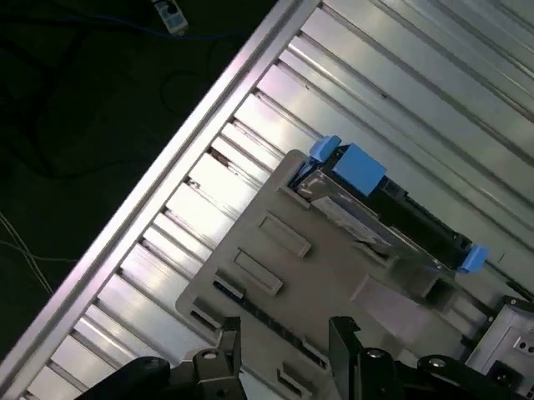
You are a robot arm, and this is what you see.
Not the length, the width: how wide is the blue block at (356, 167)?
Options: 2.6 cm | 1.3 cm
2.6 cm
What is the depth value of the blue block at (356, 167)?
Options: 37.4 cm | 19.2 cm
19.2 cm
